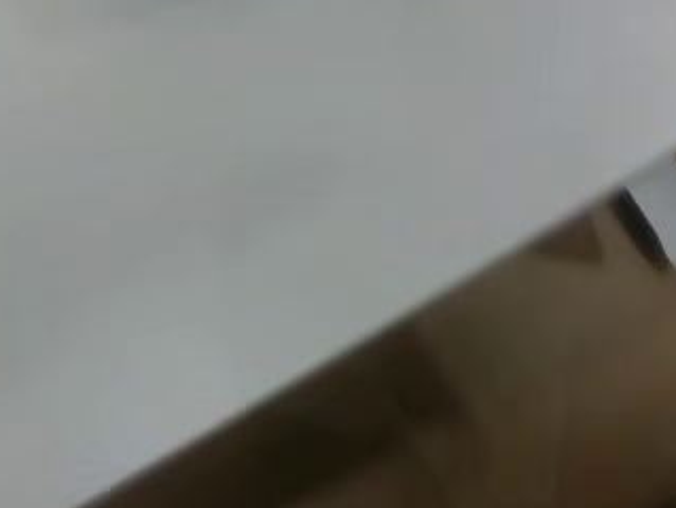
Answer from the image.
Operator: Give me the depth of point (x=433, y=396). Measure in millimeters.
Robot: Approximately 1069 mm
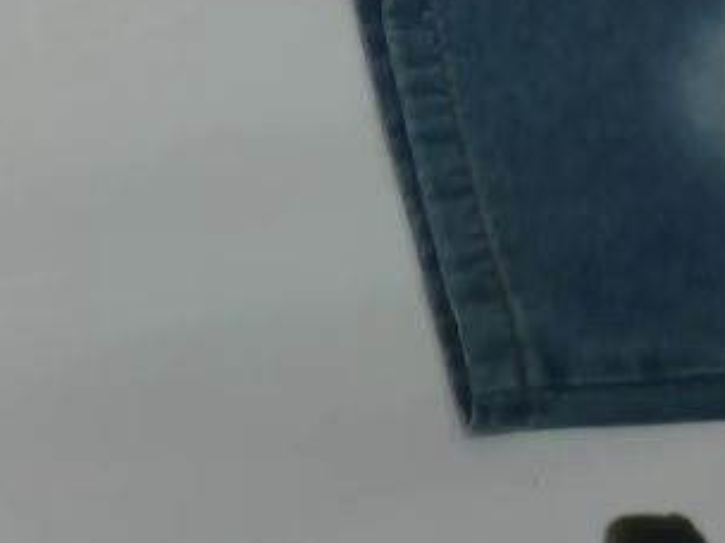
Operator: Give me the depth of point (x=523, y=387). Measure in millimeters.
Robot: Approximately 413 mm
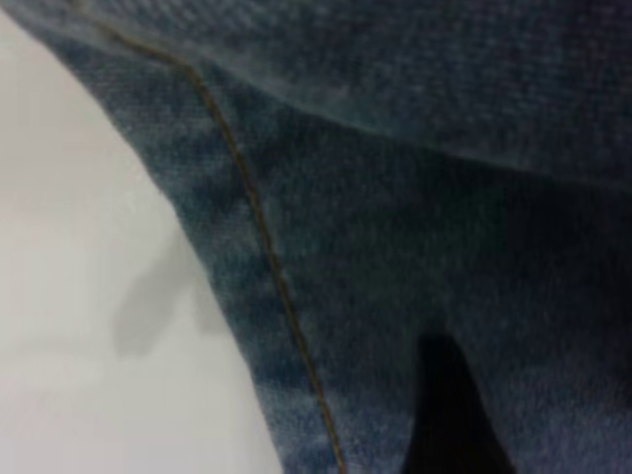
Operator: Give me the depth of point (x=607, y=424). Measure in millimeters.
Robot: Approximately 126 mm
